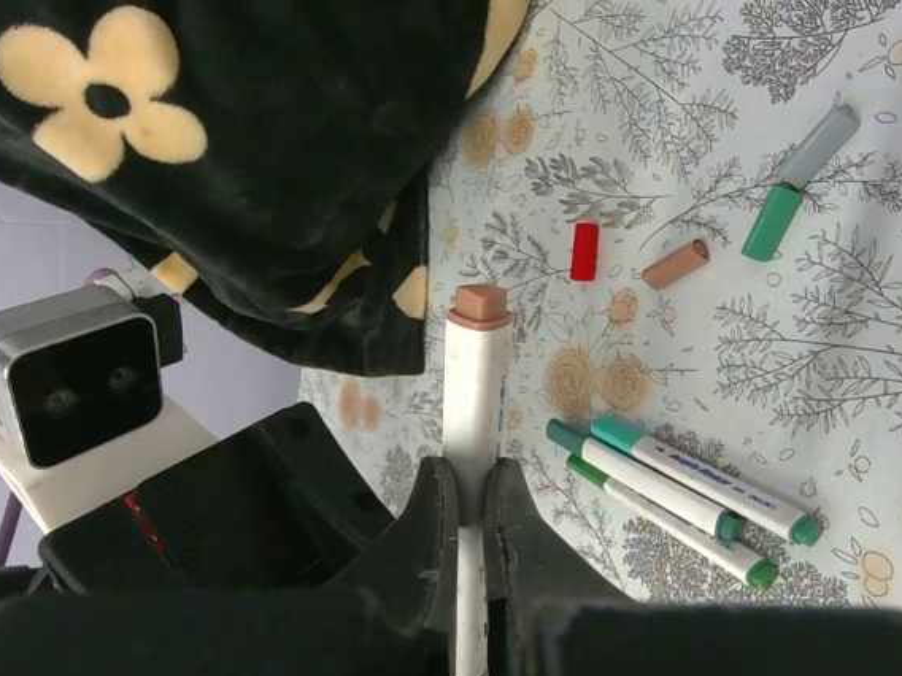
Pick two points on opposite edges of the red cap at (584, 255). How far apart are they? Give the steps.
True span ≈ 3.1 cm
Endpoints: (582, 281), (587, 223)
Span in the image = √((587 − 582)² + (281 − 223)²) = 58 px
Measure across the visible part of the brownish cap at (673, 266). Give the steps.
True span ≈ 3.1 cm
Endpoints: (647, 283), (706, 247)
Span in the image = √((706 − 647)² + (283 − 247)²) = 69 px
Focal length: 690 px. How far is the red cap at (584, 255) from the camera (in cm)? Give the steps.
Depth = focal length × true span / span in the image = 690 × 3.1 / 58 = 36.9 cm
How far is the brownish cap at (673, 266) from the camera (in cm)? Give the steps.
Depth = focal length × true span / span in the image = 690 × 3.1 / 69 = 31.0 cm
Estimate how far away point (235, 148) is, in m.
0.400
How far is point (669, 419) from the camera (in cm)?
32.9
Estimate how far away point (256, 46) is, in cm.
36.0
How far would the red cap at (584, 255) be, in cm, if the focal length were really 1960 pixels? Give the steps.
Depth = focal length × true span / span in the image = 1960 × 3.1 / 58 = 104.8 cm
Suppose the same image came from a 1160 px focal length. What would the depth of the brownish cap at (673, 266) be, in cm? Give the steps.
Depth = focal length × true span / span in the image = 1160 × 3.1 / 69 = 52.1 cm
